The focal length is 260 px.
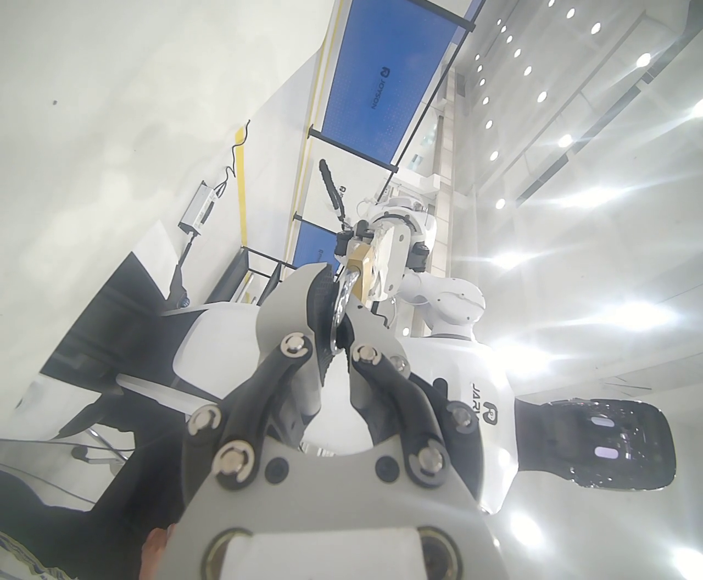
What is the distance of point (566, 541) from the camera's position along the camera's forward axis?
238.4 cm

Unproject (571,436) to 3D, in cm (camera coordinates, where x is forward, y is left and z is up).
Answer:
(42.6, -39.9, -25.5)

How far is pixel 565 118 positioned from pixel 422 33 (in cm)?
356.5

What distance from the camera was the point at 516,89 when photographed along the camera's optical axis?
4.839m

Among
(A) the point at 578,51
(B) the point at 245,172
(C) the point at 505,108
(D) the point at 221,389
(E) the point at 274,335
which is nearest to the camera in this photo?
(E) the point at 274,335

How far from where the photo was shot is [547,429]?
44.3 centimetres

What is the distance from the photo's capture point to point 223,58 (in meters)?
0.223

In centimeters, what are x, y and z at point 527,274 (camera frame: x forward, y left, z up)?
(419.0, -303.3, 24.0)

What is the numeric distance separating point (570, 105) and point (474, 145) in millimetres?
2044

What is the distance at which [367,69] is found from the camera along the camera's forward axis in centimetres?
230.8

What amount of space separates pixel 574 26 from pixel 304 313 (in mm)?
6897

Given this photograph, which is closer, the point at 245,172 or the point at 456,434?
the point at 456,434

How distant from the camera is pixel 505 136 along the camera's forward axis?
497.2 centimetres

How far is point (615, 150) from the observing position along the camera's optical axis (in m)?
3.256

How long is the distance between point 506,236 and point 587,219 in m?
1.261

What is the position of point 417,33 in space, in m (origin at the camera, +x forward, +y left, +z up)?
(1.991, -0.614, 2.069)

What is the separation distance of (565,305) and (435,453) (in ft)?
15.665

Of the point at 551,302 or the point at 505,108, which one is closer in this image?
the point at 551,302

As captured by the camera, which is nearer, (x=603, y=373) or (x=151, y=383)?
(x=151, y=383)

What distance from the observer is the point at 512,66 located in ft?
16.347

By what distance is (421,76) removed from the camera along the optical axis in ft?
7.302

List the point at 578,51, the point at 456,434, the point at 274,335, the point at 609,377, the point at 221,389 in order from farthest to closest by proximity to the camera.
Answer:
the point at 578,51, the point at 609,377, the point at 221,389, the point at 274,335, the point at 456,434

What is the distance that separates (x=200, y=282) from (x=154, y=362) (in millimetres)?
1455
